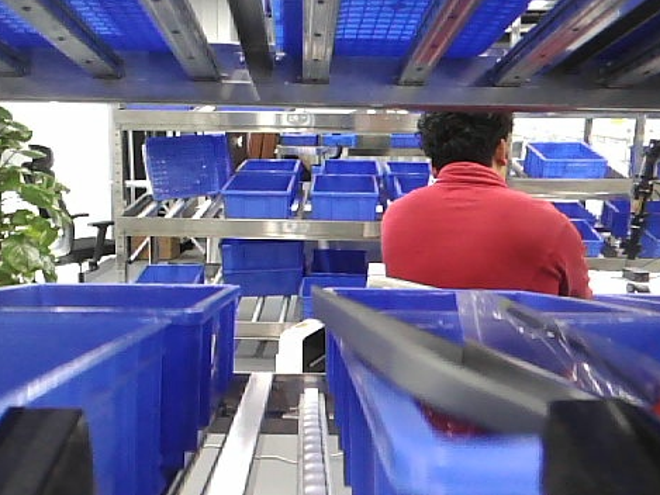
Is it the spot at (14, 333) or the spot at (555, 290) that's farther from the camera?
the spot at (555, 290)
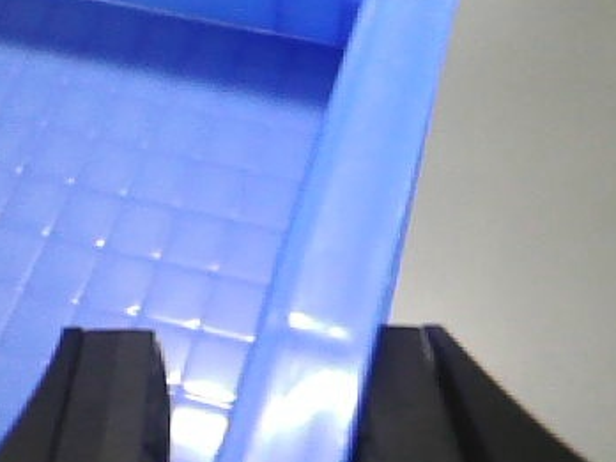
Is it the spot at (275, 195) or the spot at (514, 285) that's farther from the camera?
the spot at (514, 285)
